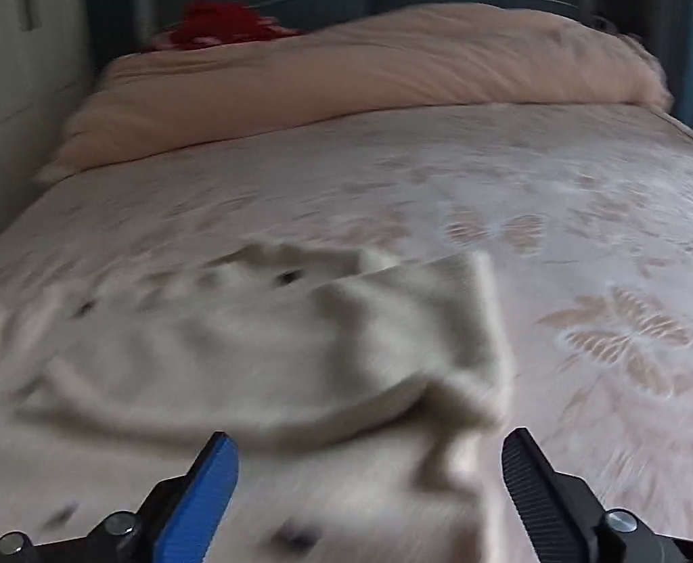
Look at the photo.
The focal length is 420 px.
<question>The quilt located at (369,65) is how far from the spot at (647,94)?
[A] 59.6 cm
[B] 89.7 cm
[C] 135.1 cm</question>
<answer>B</answer>
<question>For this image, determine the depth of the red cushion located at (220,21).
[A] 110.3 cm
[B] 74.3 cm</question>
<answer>A</answer>
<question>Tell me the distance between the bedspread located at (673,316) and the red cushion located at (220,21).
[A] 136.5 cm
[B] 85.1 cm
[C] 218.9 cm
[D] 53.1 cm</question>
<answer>A</answer>
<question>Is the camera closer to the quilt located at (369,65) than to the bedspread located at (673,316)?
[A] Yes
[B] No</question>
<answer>B</answer>
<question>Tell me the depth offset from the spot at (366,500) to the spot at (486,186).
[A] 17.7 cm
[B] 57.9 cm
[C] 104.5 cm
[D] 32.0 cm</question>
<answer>D</answer>
